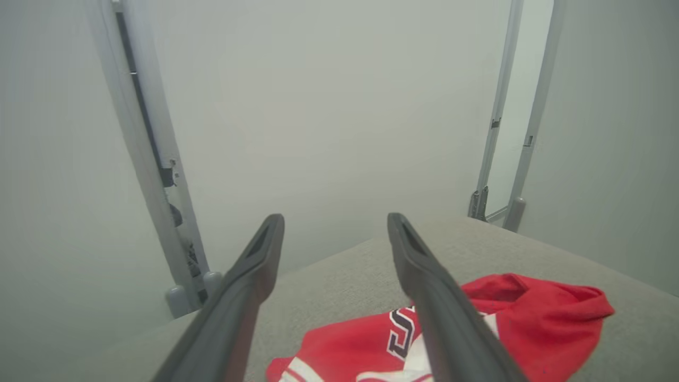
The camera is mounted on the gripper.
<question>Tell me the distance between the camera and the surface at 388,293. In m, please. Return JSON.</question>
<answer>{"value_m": 0.333}</answer>
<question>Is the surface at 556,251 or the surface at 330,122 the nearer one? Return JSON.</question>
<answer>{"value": "surface at 556,251"}</answer>
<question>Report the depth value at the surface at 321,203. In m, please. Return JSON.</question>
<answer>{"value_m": 0.661}</answer>
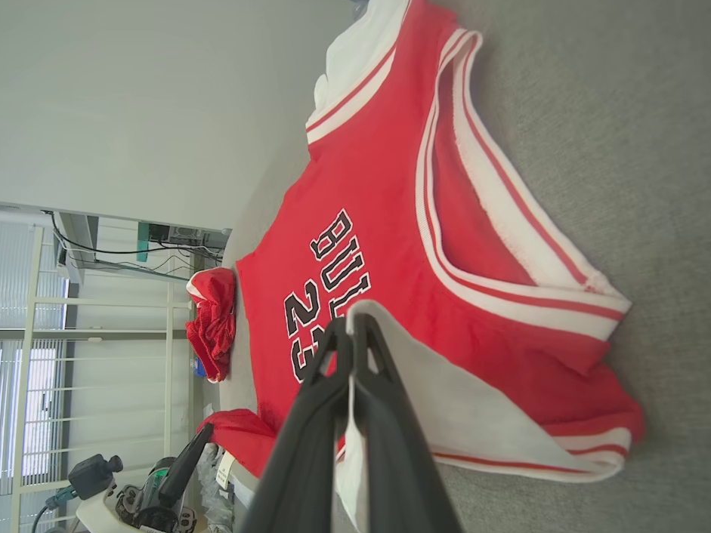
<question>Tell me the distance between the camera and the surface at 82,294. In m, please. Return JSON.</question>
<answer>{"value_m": 2.041}</answer>
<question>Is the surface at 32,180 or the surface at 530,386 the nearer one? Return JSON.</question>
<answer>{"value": "surface at 530,386"}</answer>
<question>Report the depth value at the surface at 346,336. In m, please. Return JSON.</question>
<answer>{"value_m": 0.094}</answer>
